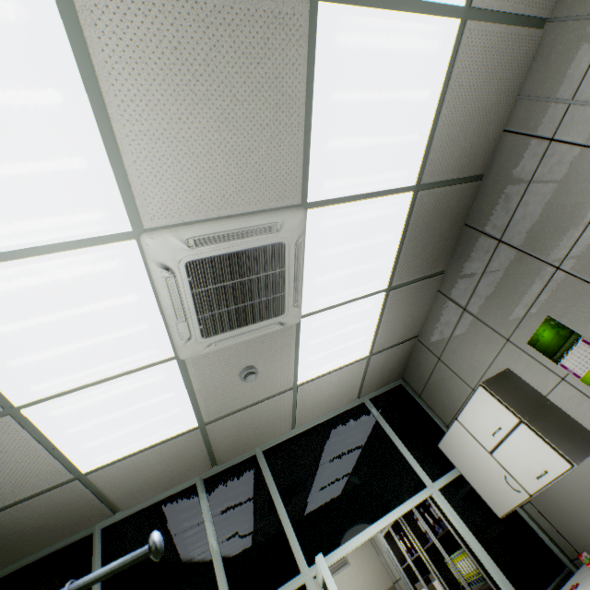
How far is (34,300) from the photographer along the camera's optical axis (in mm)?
1533

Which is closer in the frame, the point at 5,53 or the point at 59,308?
the point at 5,53

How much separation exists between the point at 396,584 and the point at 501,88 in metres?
8.94

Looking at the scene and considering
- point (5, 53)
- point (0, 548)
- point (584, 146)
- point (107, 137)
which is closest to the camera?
point (5, 53)

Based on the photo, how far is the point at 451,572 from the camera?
12.5ft

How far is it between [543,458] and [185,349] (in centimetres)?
293

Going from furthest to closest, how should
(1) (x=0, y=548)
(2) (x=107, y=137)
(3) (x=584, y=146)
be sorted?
1. (1) (x=0, y=548)
2. (3) (x=584, y=146)
3. (2) (x=107, y=137)

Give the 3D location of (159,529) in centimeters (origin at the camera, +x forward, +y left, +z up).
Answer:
(296, 135, -235)

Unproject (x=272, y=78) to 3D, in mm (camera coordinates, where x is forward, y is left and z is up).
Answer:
(1453, 111, 1065)

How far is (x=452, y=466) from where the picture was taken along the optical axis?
350 centimetres

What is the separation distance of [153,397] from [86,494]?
1254mm

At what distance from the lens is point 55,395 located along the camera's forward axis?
6.31 feet

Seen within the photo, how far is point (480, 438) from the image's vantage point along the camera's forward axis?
2867 mm

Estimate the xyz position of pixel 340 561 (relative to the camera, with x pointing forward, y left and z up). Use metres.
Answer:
(6.83, -1.06, -6.18)

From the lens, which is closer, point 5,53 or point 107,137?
point 5,53

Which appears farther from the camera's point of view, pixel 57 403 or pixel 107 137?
pixel 57 403

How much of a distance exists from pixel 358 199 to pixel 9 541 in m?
4.04

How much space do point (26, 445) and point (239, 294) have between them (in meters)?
1.80

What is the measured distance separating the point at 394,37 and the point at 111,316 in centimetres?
225

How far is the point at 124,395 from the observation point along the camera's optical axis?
2172 millimetres

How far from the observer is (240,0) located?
4.06ft

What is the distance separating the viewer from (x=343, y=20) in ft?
4.75

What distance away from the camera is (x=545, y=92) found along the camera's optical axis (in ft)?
6.89
